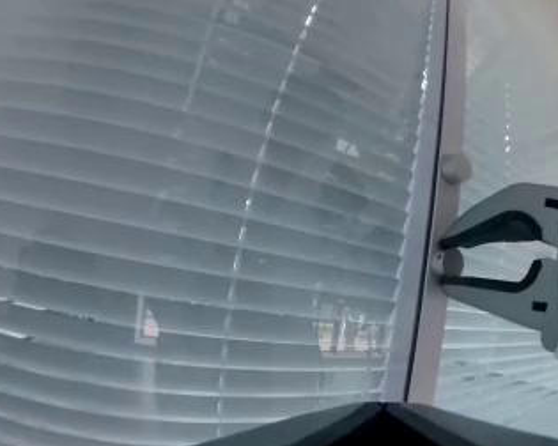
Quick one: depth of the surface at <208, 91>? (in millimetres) ~232 millimetres
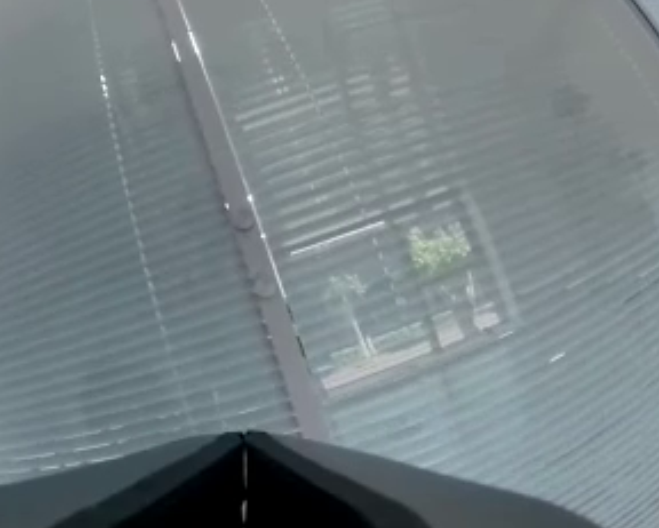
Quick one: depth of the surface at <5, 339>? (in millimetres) ~446 millimetres
